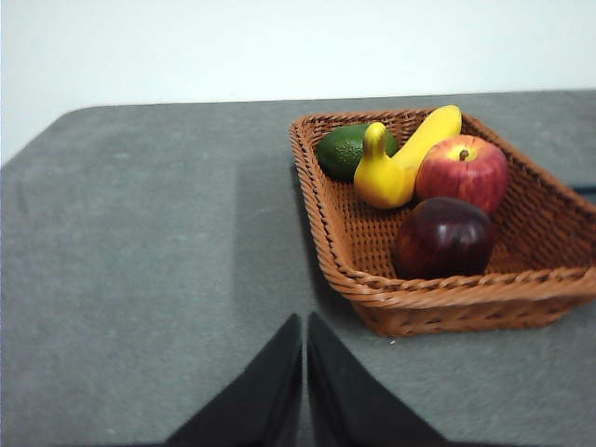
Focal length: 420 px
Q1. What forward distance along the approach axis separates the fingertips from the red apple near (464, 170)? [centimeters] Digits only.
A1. 21.0

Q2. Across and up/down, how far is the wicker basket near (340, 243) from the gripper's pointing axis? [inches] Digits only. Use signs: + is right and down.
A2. (0.8, 1.4)

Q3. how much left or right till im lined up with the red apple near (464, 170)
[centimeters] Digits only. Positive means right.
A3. 11.9

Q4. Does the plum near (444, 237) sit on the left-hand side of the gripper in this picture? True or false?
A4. false

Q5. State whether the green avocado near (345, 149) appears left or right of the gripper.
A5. right

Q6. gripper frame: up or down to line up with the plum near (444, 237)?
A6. down

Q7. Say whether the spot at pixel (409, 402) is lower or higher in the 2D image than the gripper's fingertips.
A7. lower

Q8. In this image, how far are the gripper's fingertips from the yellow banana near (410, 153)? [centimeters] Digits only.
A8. 28.4

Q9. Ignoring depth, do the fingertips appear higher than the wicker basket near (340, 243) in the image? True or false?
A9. false

